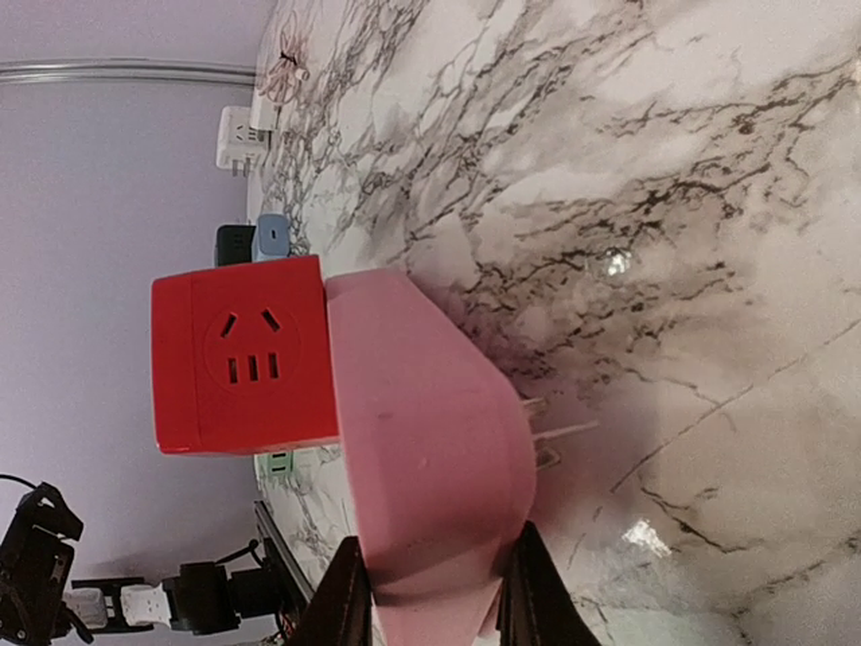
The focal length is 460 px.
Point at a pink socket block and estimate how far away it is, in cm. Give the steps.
Position in the image: (435, 424)
Edges: (348, 470), (530, 438)
Size in the image = √((530 − 348)² + (470 − 438)²) = 185 px
Actual size ≈ 3.0 cm
Distance from the camera = focal length × actual size ÷ size in the image = 460 × 3.0 ÷ 185 = 7.5 cm
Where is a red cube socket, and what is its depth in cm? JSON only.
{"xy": [240, 333], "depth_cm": 13.3}
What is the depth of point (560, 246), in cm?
11.5
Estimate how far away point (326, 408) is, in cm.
13.0
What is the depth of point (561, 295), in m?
0.115
